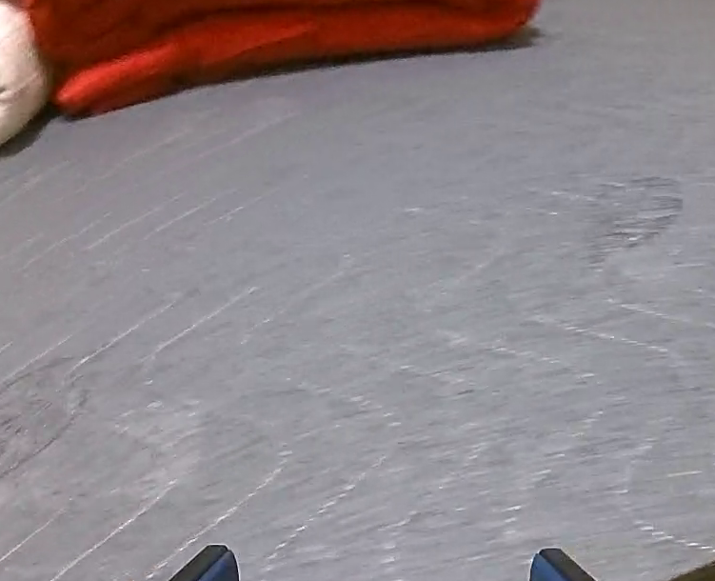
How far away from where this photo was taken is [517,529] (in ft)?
0.826

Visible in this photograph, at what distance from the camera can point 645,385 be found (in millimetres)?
307

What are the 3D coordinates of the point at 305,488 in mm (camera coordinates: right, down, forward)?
(-22, 80, 279)

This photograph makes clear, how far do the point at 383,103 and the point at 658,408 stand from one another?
41.0 centimetres

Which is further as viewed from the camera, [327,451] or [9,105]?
[9,105]

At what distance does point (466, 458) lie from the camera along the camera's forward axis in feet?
0.932

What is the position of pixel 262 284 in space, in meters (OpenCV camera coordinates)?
(-0.054, -0.004, 0.401)

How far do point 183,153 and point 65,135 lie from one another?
177 millimetres

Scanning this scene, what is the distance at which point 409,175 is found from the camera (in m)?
0.497

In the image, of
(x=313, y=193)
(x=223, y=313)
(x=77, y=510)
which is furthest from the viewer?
(x=313, y=193)

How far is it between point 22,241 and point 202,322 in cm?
20.6

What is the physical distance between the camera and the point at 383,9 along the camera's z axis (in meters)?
0.697

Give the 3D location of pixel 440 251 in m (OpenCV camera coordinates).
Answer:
(0.048, -0.023, 0.412)

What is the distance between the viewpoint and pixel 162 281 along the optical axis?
415 millimetres

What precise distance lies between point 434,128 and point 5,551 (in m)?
0.442

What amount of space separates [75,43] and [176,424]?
506 millimetres

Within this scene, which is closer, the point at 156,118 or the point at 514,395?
the point at 514,395

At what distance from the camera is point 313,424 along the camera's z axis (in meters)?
0.308

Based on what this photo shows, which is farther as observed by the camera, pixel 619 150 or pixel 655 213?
pixel 619 150

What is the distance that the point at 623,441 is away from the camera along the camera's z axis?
0.925 ft

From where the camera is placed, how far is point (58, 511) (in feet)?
0.910

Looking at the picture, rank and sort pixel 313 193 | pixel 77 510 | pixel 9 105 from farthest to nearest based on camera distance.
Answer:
pixel 9 105 > pixel 313 193 > pixel 77 510

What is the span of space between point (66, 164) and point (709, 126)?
56.4cm
